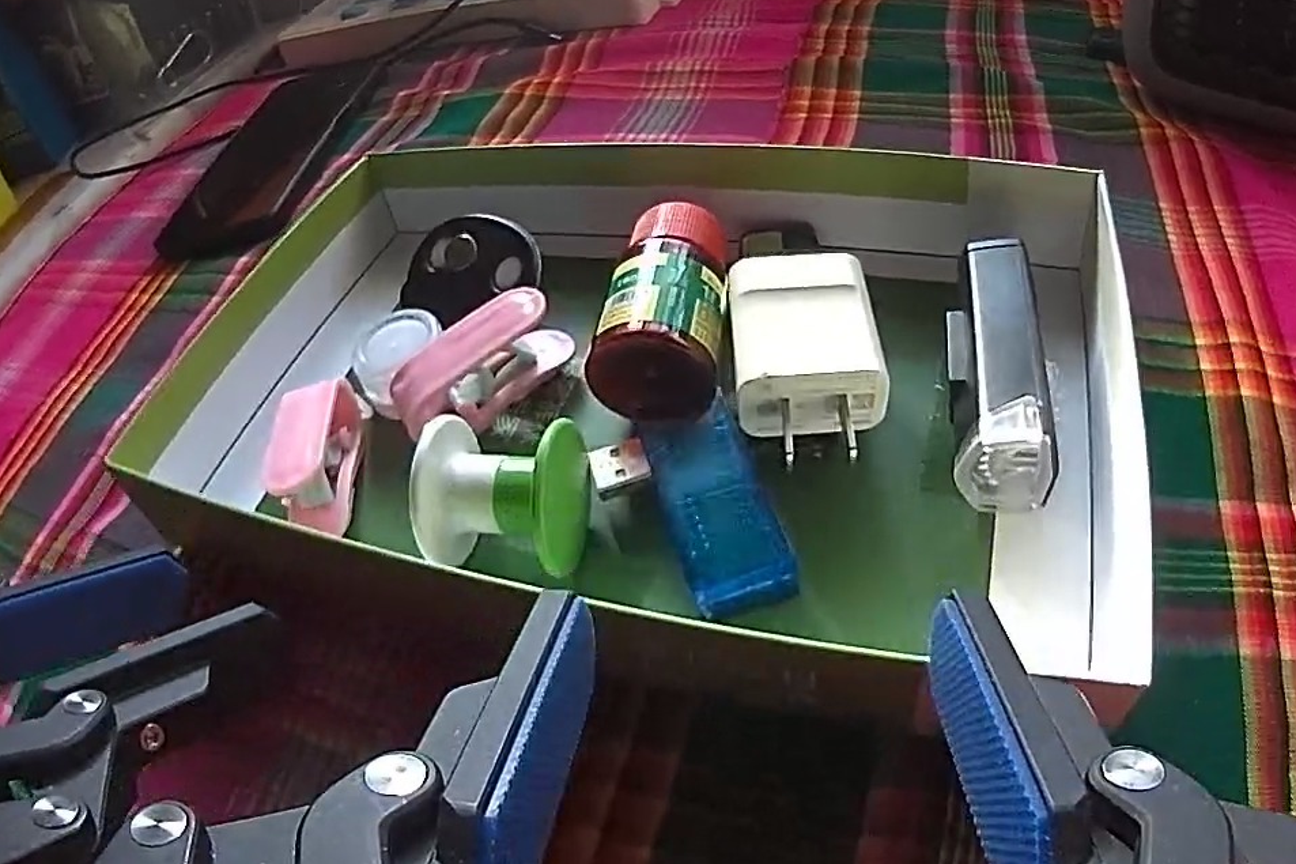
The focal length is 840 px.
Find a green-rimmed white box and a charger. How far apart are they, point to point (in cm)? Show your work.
Green-rimmed white box: pixel (884, 534), depth ≈ 18.1 cm
Charger: pixel (809, 362), depth ≈ 17.7 cm
Difference in the image plane ≈ 4.1 cm
Depth difference = 18.1 - 17.7 = 0.4 cm
Distance = √(difference in the image plane² + depth difference²) = √(4.1² + 0.4²) = 4.1 cm
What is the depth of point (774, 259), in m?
0.199
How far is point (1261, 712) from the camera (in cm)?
14.0
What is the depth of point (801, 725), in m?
0.154
